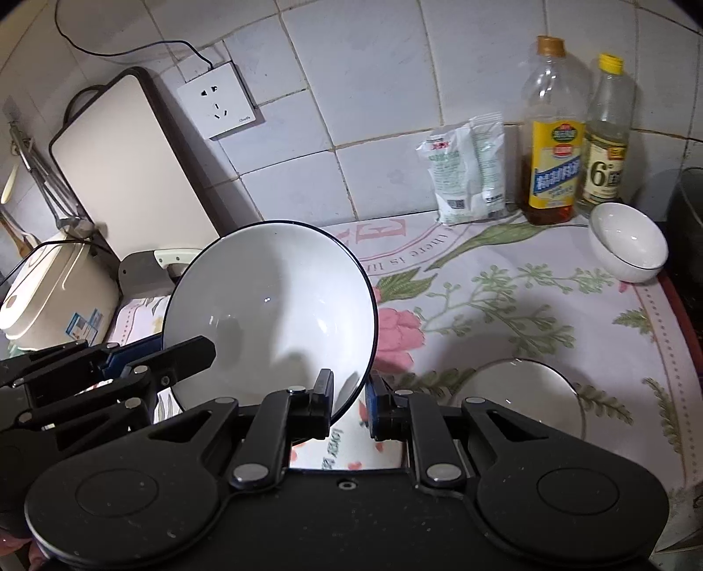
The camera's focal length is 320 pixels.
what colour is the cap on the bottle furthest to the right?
it's yellow.
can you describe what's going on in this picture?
a black gripper is holding a big white bowl with a dark rim over a kitchen counter covered with a floral cloth. along the tiled wall there are a couple of bottles, some white packets and a wall socket, with a small bowl off to the right. a cutting board and a container of utensils are on the left.
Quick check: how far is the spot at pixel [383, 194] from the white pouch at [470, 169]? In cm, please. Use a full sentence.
The distance separating the spot at pixel [383, 194] and the white pouch at [470, 169] is roughly 13.9 cm.
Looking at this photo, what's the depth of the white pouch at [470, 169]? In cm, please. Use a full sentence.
The depth at the white pouch at [470, 169] is 36.9 cm.
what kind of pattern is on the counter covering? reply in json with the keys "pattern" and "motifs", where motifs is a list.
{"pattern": "floral", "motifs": ["pink flowers", "green leaves"]}
